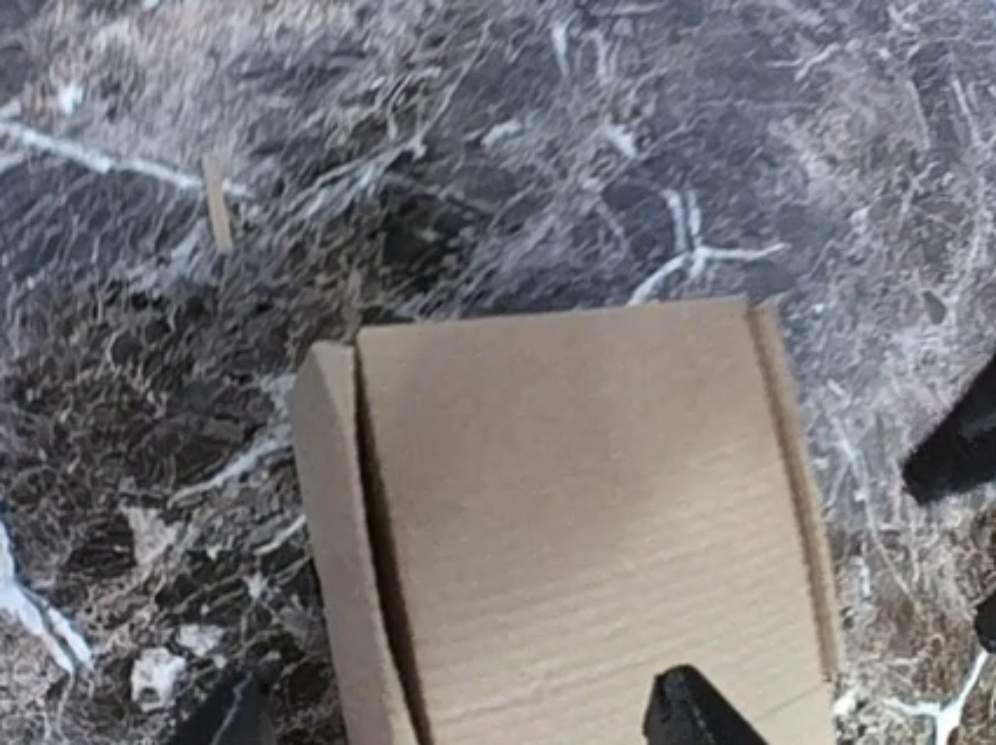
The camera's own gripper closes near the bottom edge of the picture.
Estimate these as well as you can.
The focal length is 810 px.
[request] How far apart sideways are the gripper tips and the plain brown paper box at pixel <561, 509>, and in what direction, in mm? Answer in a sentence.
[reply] The left/right gap between the gripper fingers and the plain brown paper box at pixel <561, 509> measures 19 mm right.
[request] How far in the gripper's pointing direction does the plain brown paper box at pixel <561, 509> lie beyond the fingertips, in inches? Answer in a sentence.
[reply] The forward offset of the plain brown paper box at pixel <561, 509> from the gripper's fingertips along the gripper's axis is 2.5 in.
